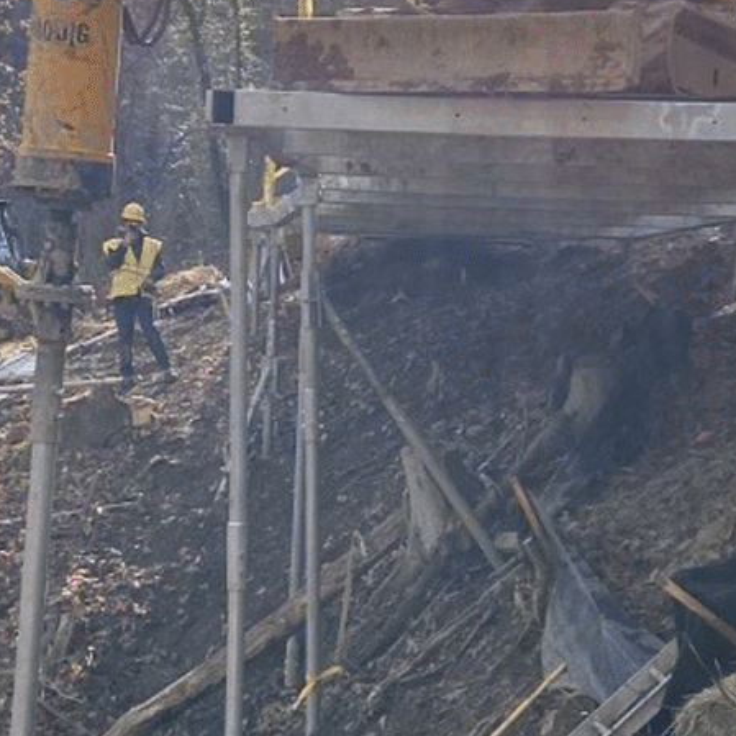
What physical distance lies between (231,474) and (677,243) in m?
6.17

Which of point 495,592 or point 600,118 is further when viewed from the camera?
point 495,592

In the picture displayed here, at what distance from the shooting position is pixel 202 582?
479 inches

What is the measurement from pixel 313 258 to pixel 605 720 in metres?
3.15

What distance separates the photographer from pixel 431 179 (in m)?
9.50

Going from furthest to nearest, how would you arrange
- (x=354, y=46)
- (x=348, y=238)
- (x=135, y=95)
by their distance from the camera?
(x=135, y=95) → (x=348, y=238) → (x=354, y=46)

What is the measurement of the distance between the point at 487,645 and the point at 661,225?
11.9 feet

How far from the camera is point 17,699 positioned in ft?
22.1

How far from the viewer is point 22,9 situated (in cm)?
3709

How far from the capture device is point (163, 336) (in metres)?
18.1

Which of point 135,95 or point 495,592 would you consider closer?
point 495,592

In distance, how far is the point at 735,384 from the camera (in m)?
9.97

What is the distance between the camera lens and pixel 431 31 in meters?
7.87

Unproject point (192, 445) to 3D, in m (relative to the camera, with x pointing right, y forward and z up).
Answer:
(-1.43, 14.48, -0.63)

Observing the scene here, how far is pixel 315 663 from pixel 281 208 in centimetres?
326

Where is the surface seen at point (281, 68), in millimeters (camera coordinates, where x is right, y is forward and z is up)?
(-411, 8350, 1423)

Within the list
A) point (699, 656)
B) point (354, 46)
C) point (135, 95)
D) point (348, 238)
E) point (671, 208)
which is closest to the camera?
point (699, 656)

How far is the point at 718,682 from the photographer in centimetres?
642

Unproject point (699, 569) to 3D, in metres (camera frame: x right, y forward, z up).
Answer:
(1.18, 6.28, -0.72)

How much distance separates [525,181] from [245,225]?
2278 mm

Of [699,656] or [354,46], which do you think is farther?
[354,46]

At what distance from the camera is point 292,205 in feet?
34.9

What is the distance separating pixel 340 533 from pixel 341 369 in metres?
2.86
